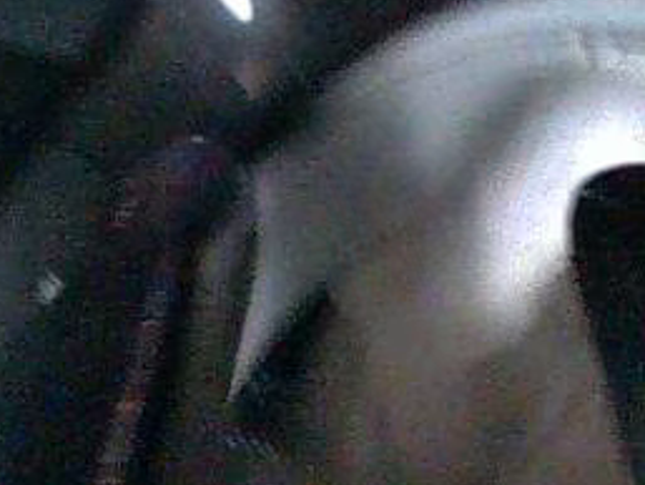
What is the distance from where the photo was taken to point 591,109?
0.368 meters

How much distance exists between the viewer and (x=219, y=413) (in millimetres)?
84

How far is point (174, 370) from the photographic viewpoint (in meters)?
0.071

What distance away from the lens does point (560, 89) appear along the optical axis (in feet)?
1.225

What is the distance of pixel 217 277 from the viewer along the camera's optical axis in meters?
0.082

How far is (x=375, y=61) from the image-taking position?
0.400m

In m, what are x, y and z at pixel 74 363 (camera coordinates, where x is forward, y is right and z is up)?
(0.070, -0.017, -0.008)

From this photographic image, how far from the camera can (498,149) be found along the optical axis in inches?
15.83

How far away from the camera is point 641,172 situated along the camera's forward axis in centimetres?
10.0

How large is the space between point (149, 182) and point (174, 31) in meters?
0.323

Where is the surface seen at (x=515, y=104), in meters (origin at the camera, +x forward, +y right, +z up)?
(0.387, 0.074, 0.053)

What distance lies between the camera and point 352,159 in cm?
42.8

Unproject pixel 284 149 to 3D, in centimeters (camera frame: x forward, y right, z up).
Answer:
(43.0, -1.6, 4.0)
